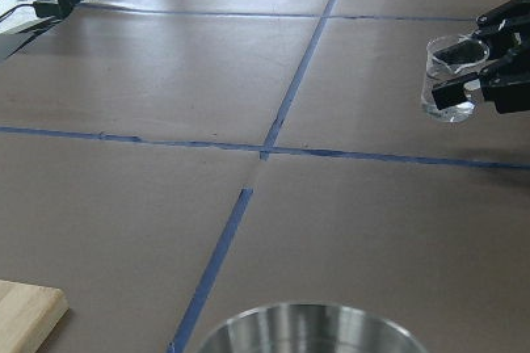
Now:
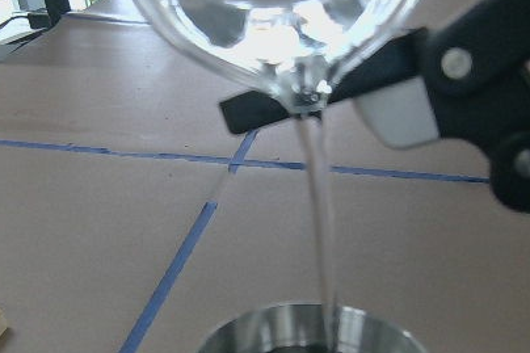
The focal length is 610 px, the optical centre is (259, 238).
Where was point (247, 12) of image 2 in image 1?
moved
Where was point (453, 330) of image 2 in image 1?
[488, 305]
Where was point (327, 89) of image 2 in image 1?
moved
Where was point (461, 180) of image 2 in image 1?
[483, 165]
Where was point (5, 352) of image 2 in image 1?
[69, 331]
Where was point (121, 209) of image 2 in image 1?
[160, 195]
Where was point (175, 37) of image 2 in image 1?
moved
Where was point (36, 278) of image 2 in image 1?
[87, 262]
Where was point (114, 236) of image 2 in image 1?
[157, 222]
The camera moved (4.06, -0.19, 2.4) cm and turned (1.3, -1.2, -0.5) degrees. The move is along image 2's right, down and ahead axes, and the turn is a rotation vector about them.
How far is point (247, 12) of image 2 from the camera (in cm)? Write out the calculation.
Match in image 1: it moved, so can't triangulate
Depth by eye ≈ 10.9 cm
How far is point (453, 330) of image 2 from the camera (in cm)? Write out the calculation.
Match in image 1: (488, 305)
Lens distortion: small
With the camera's turn undone = (488, 305) rotated by (-1.3, 1.2, 0.5) degrees = (503, 322)
Shift in x = 503 − 453 = 50 px
Pixels from centre = 503 − 259 = 244 px
Depth = (focal length × move right − pixels from centre × move ahead) ÷ shift = (610 × 4.06 − 244 × 2.4) ÷ 50 = (2476.6 − 585.6) ÷ 50 = 1891 ÷ 50 = 37.8 cm
